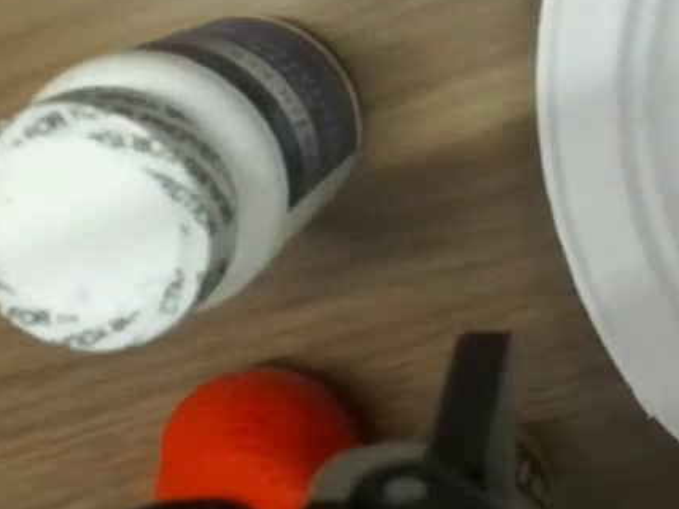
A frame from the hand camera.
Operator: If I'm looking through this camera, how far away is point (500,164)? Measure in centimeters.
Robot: 25.5
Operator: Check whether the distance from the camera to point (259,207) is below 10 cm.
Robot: No.
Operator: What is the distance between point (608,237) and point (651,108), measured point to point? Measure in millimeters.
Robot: 28
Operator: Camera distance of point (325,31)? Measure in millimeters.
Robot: 256
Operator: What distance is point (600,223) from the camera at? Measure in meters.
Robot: 0.232
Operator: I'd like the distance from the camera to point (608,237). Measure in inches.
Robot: 9.2
